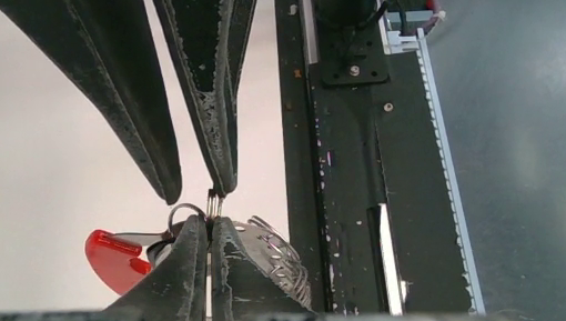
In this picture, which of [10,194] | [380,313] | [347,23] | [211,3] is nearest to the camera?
[211,3]

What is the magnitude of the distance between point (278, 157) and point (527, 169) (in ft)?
0.784

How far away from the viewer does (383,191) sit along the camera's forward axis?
48.1 centimetres

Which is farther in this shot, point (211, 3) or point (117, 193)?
point (117, 193)

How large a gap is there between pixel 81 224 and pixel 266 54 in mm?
279

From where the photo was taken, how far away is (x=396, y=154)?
0.496m

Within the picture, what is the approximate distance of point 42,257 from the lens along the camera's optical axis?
448 millimetres

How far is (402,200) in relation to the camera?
0.476m

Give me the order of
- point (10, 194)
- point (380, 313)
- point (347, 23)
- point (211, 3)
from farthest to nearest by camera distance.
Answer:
point (347, 23) → point (10, 194) → point (380, 313) → point (211, 3)

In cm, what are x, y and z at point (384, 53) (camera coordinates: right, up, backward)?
(10.7, 11.6, -53.9)

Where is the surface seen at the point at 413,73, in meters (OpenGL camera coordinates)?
(0.137, 0.093, -0.536)

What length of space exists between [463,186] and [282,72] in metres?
0.223

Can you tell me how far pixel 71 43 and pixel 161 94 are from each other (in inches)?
1.49

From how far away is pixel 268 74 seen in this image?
543 mm

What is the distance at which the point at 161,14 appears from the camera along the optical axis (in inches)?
3.71

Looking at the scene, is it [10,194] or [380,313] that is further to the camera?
[10,194]

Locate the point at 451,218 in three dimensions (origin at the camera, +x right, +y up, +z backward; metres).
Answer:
(0.154, -0.054, -0.469)

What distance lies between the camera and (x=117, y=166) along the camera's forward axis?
49.2 centimetres

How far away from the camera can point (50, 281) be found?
43.9cm

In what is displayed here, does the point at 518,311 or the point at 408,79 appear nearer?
the point at 518,311

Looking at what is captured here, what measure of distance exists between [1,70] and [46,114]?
3.74 inches

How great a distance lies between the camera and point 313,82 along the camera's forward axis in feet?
1.749

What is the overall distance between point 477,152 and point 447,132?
34 mm
